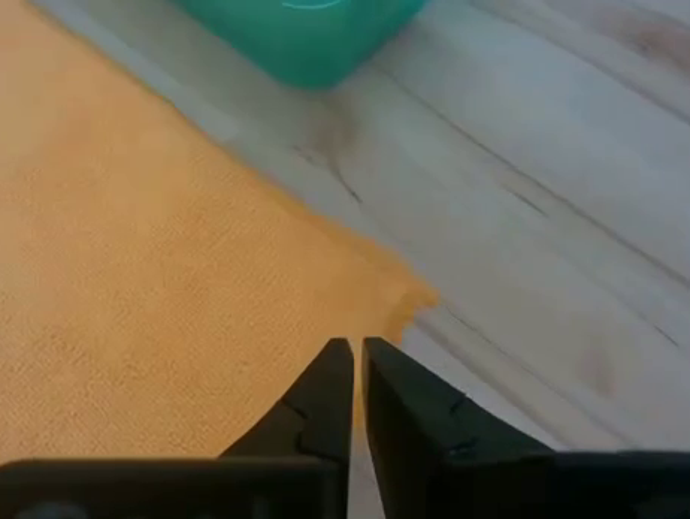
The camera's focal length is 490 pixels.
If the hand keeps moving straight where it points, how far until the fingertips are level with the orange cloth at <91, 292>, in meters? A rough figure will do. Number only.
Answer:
0.05
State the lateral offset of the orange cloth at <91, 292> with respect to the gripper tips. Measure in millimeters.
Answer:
left 83
